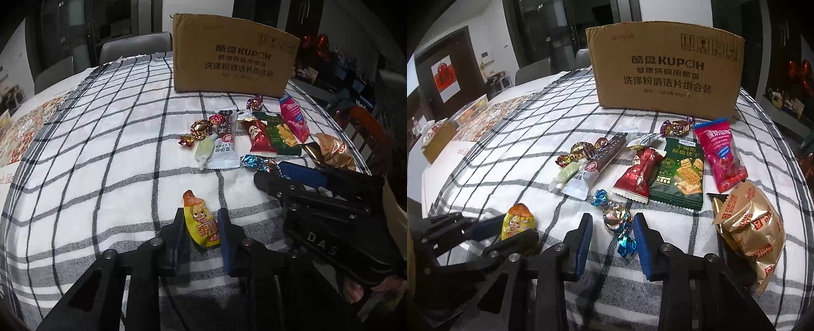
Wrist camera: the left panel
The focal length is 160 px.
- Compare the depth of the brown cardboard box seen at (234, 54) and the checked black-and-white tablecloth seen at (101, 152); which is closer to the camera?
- Comparing the brown cardboard box seen at (234, 54) with the checked black-and-white tablecloth seen at (101, 152), the nearer to the camera is the checked black-and-white tablecloth.
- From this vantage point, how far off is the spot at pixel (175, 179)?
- The depth of the spot at pixel (175, 179) is 15 cm.
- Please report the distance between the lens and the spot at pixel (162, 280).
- The camera is separated from the spot at pixel (162, 280) by 10 cm.
